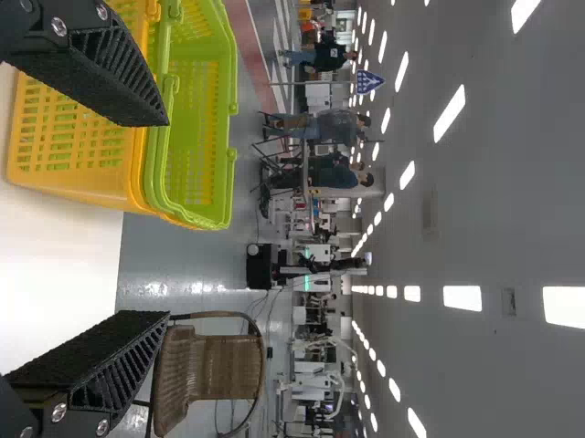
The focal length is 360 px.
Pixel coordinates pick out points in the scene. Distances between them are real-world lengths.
1. How far is the point at (271,266) from the point at (254,310)? Answer in a sentence.
Between the point at (271,266) and the point at (254,310), the distance is 0.8 meters.
2. How far is the point at (271,266) from me, looking through this camera? Answer in a sentence.
Seen from the camera, the point at (271,266) lies at a depth of 4.7 meters.
3. Looking at this photo, what's the depth of the point at (563,216)? Answer in a sentence.
The camera sees the point at (563,216) at a depth of 2.6 meters.
